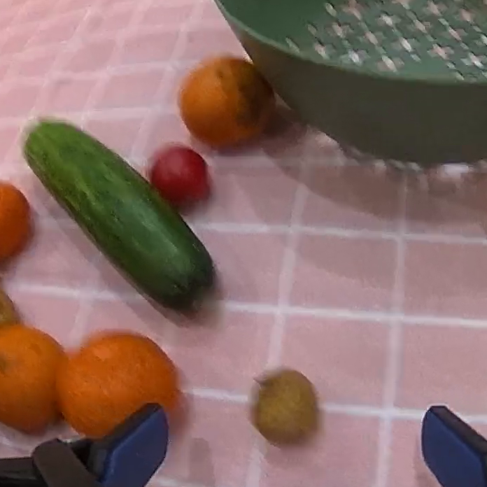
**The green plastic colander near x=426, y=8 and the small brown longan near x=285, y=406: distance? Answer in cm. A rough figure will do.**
26 cm.

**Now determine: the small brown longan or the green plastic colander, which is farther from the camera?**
The green plastic colander.

